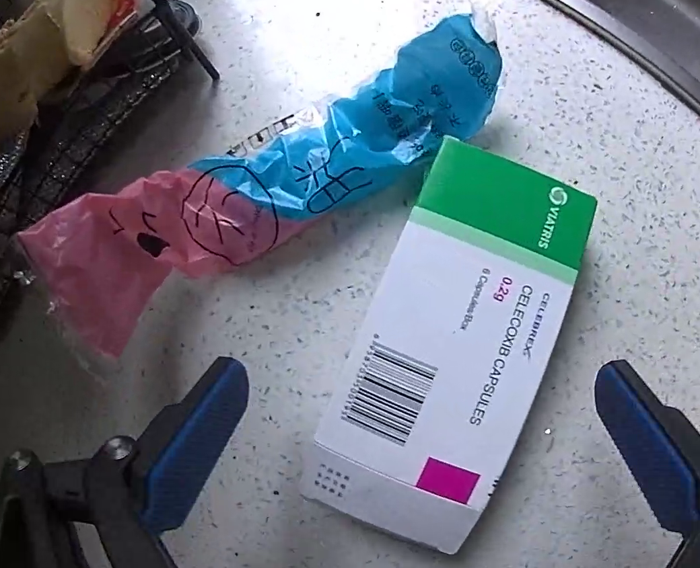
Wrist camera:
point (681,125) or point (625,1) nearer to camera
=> point (681,125)
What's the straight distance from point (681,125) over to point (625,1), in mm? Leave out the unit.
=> 421
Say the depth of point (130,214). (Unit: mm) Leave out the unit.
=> 129
